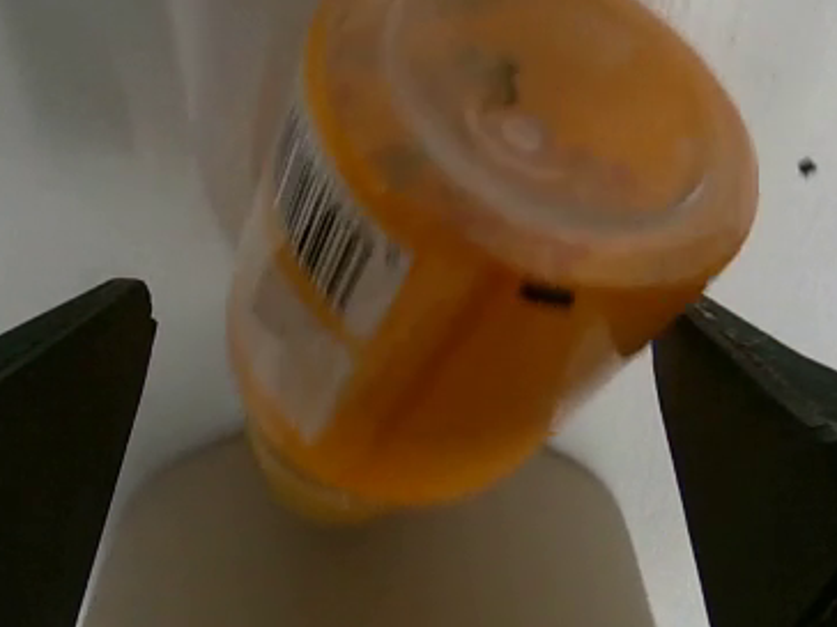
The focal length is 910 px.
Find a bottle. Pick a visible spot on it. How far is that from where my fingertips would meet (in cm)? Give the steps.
Where the fingertips would meet: at (396, 303), depth ≈ 14.9 cm
Bottle: at (509, 180), depth ≈ 11.4 cm
Ahead = object depth - fingertip depth = 11.4 - 14.9 = -3.5 cm
Right of the fingertips ≈ 1.5 cm
Down from the fingertips ≈ -1.9 cm
Total distance = sqrt(ahead^2 + right^2 + down^2) = sqrt((-3.5)^2 + 1.5^2 + (-1.9)^2) = 4.3 cm
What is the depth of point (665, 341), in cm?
14.1
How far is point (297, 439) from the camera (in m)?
0.135
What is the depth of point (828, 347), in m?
0.222
